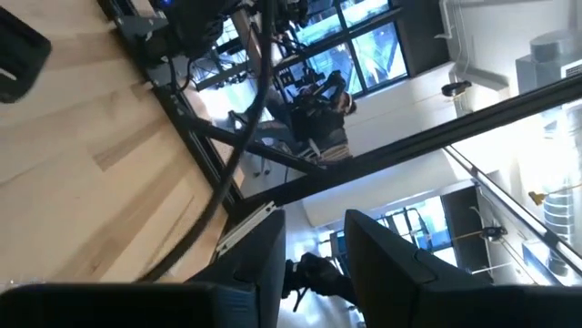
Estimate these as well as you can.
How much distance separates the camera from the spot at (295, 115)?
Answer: 204.1 cm
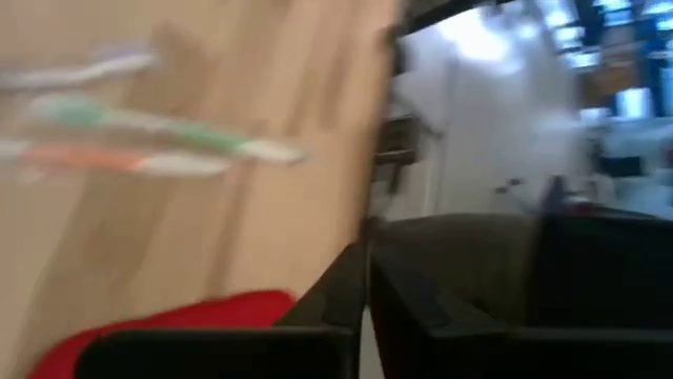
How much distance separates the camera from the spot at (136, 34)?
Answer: 22.1 cm
